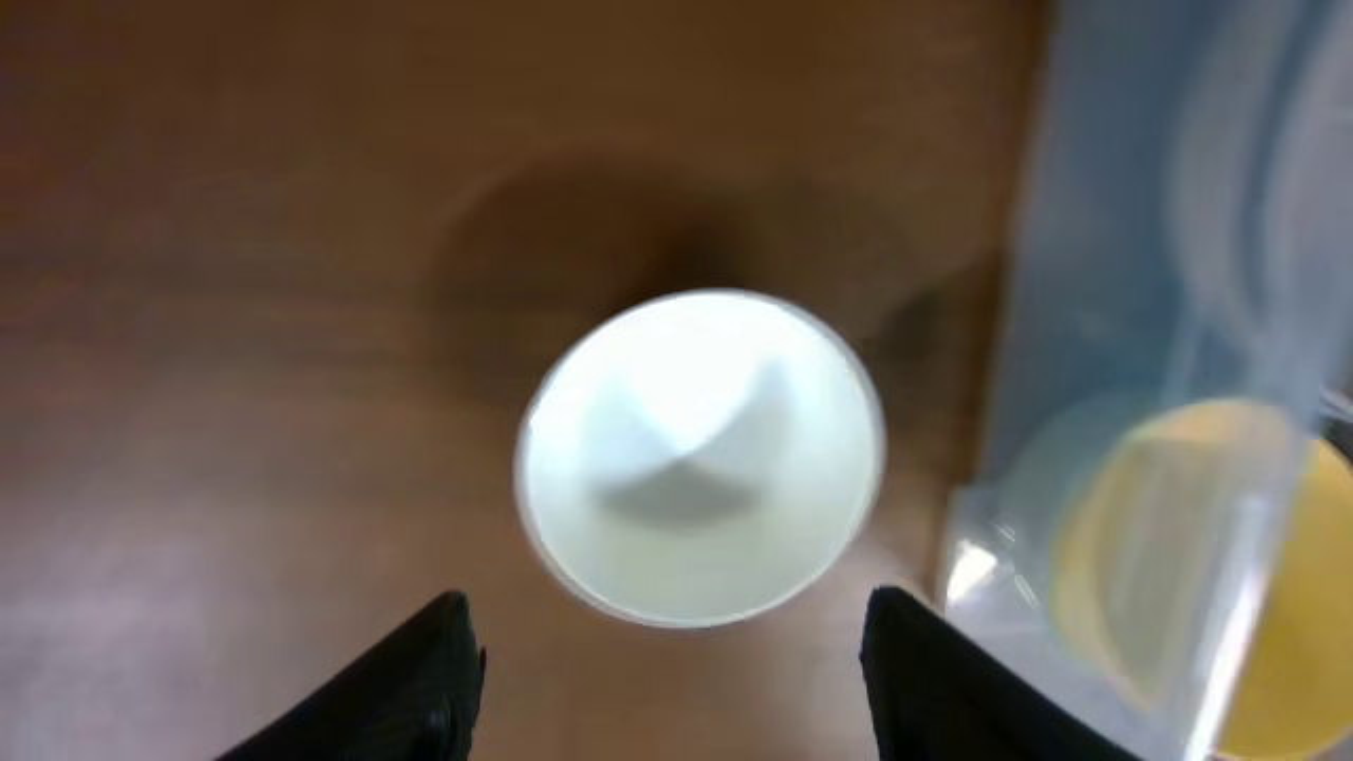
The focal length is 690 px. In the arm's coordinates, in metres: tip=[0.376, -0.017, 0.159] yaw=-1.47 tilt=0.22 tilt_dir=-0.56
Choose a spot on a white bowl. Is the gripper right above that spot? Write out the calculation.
White bowl: pixel (698, 459)
Going straight down, the gripper lands at: (616, 352)
Gap right in the picture ≈ 0.032 m
Gap up in the picture ≈ -0.045 m
Picture right, in the arm's axes = (cos(yaw), sin(yaw)) = (cos(-1.47), sin(-1.47)) = (0.101, -0.995)
Picture up, in the arm's axes = (-sin(yaw), cos(yaw)) = (0.995, 0.101)
Move = gap right × picture right + gap up × picture up = 0.032 × (0.101, -0.995) + (-0.045) × (0.995, 0.101) = (-0.042, -0.036) m
New position = tip + move = (0.376, -0.017) + (-0.042, -0.036) = (0.334, -0.053) m
Length of the move = √((-0.042)² + (-0.036)²) = 0.055 m
Lined up (within 0.02 m)? 0.055 ≥ 0.02, so no
